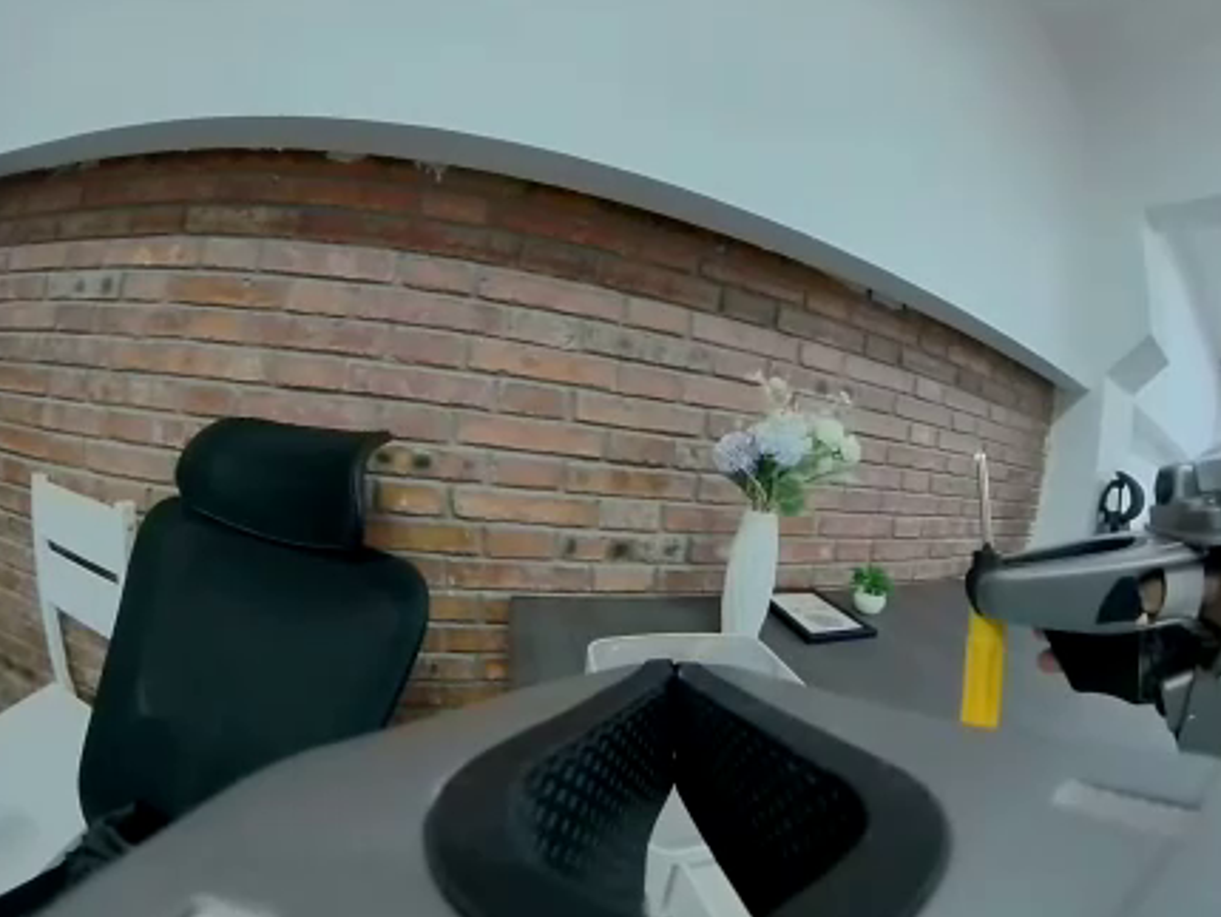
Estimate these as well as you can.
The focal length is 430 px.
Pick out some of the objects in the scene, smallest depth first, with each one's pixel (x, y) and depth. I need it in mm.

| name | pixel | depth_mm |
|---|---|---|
| flower bouquet | [796, 447] | 530 |
| white vase | [753, 552] | 612 |
| small green potted plant | [870, 586] | 795 |

